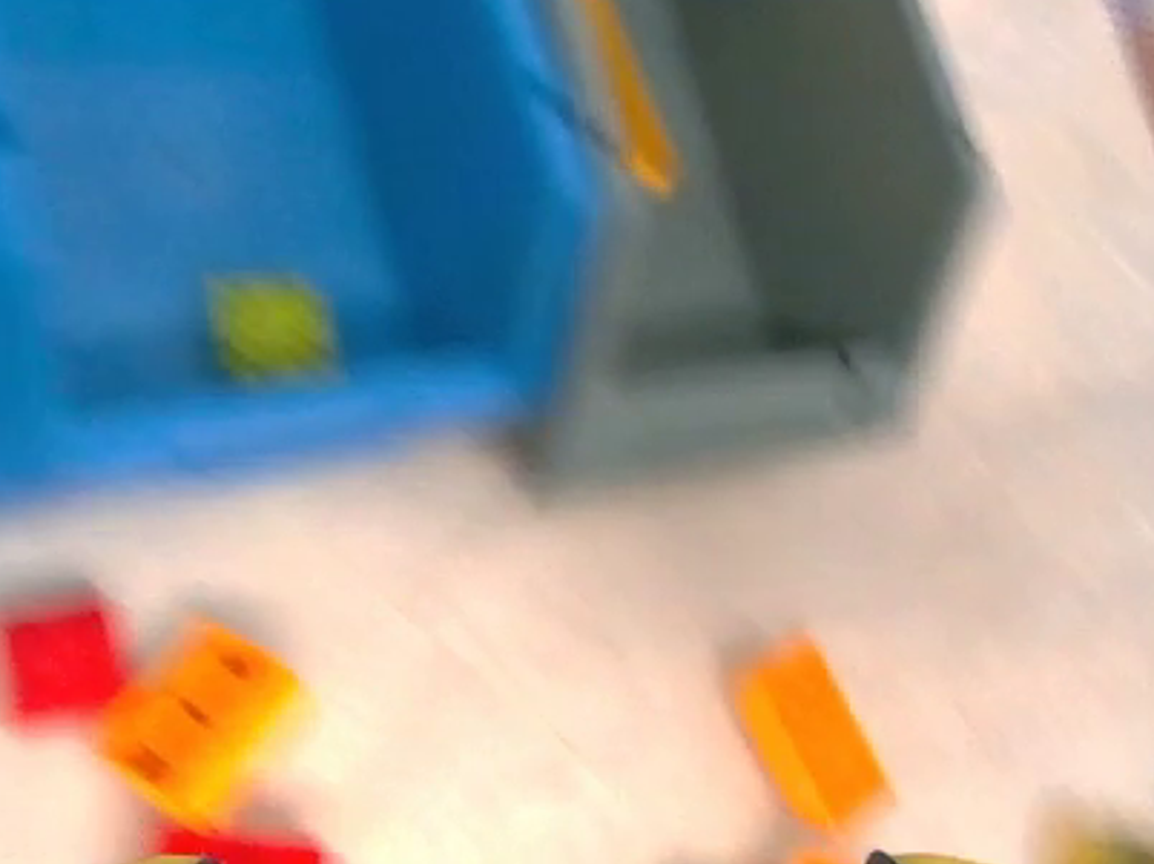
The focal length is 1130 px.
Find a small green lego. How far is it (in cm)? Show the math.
Location: (271, 325)
Endpoints: (210, 328), (334, 328)
Size in the image = 334 - 210 = 124 px
Physical size ≈ 3.8 cm
Distance from the camera = focal length · physical size / size in the image = 1130 · 3.8 / 124 = 34.6 cm
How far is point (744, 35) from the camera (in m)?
0.449
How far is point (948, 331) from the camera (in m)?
0.513
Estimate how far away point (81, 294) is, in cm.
34.5
